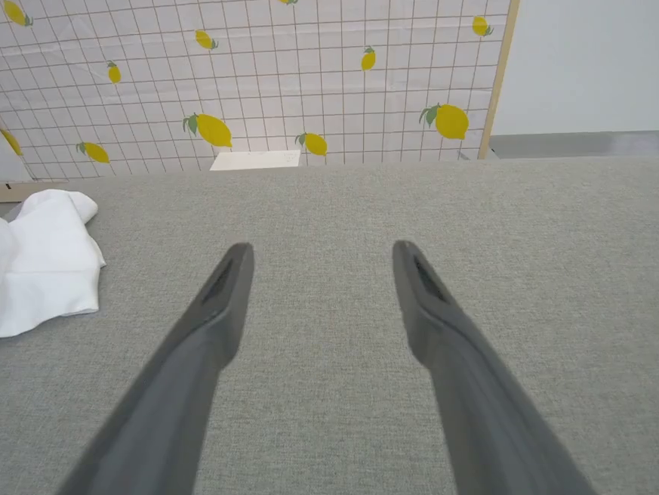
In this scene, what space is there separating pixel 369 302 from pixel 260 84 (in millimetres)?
744

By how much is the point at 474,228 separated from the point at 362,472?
0.22m

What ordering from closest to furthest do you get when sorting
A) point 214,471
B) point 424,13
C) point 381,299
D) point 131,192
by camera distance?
point 214,471 → point 381,299 → point 131,192 → point 424,13

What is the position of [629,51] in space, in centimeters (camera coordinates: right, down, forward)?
(79.0, -51.7, 96.5)

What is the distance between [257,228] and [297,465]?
0.20m

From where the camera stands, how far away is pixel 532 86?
3.387 ft

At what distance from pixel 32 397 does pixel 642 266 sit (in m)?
0.44

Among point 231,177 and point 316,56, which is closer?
point 231,177

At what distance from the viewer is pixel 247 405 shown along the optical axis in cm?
21.7

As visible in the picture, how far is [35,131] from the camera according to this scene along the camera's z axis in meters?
0.92

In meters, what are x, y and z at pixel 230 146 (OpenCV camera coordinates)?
(-0.263, -0.268, 0.954)

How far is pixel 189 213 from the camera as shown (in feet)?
1.22

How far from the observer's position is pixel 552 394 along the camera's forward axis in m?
0.22

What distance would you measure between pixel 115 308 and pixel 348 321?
177mm

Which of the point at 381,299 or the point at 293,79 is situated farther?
the point at 293,79

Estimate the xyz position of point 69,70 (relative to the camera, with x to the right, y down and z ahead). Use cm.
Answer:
(-62.1, -42.2, 81.7)

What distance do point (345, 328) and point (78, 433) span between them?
0.561ft

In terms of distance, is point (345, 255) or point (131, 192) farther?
point (131, 192)

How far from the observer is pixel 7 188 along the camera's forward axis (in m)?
1.03

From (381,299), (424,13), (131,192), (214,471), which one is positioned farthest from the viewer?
(424,13)

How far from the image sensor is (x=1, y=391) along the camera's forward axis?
0.753 ft

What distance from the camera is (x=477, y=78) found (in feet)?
2.76

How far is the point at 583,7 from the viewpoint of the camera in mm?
902
